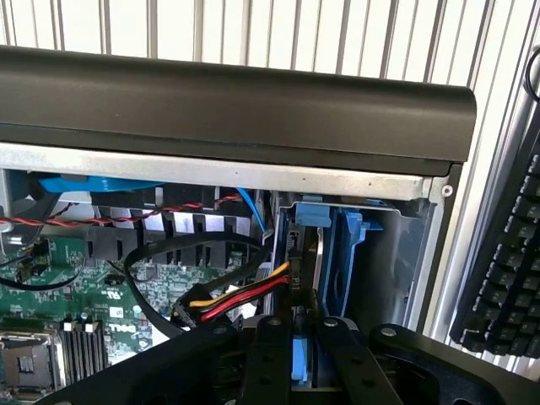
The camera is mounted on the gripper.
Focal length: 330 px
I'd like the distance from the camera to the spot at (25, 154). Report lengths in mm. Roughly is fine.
138 millimetres.
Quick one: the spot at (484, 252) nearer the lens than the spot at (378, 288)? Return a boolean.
False
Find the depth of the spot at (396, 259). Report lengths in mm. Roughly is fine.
195 millimetres.
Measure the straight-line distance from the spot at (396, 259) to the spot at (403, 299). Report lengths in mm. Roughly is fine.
26 millimetres.
